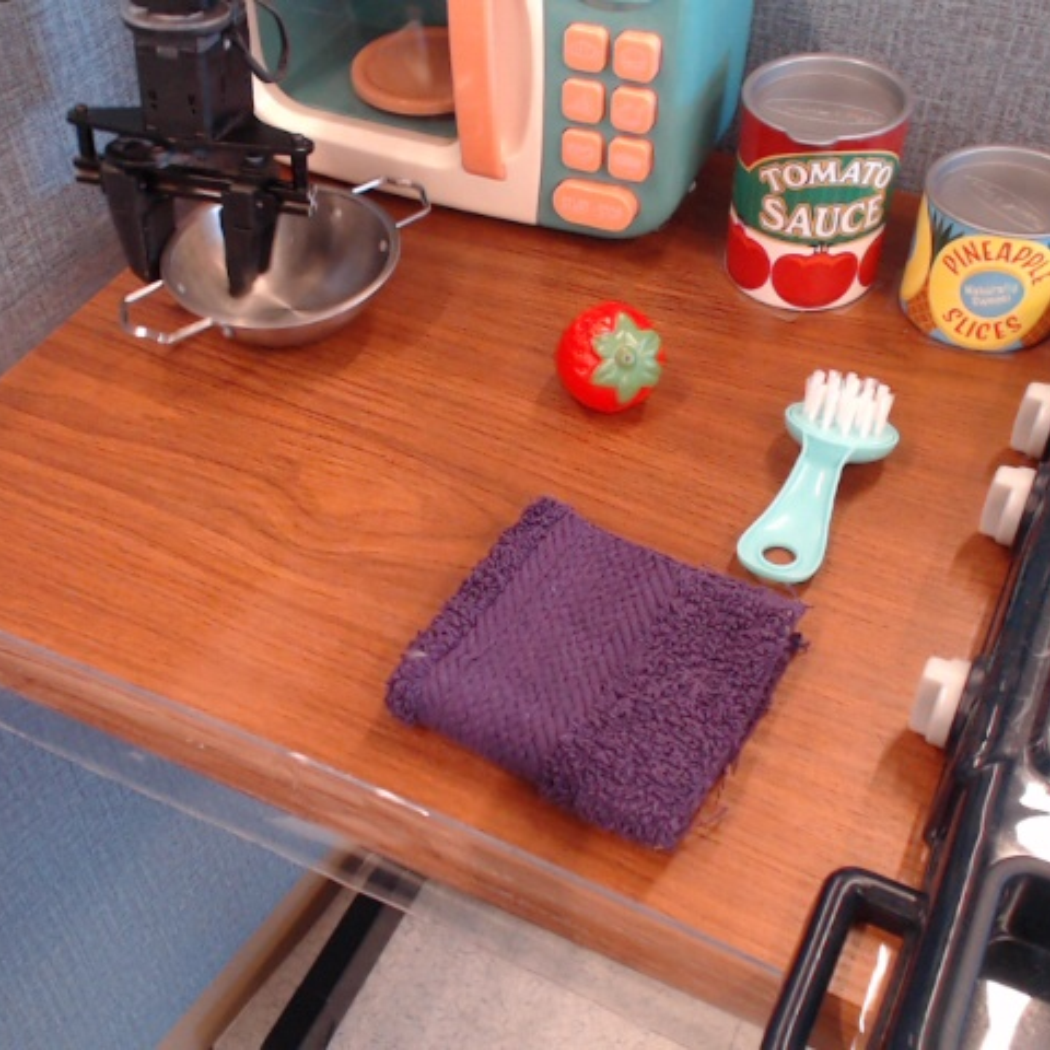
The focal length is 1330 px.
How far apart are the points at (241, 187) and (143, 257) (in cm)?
6.1
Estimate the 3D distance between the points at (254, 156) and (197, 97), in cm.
3.4
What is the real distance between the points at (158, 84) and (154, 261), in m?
0.082
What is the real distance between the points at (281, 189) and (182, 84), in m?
0.053
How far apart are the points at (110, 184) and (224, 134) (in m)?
0.054
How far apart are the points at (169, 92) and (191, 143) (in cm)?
2.0
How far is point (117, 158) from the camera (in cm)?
53.2
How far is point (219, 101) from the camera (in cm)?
51.9
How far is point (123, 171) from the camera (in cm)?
53.0
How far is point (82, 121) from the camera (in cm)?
53.0
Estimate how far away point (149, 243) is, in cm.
55.7
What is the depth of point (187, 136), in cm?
51.7
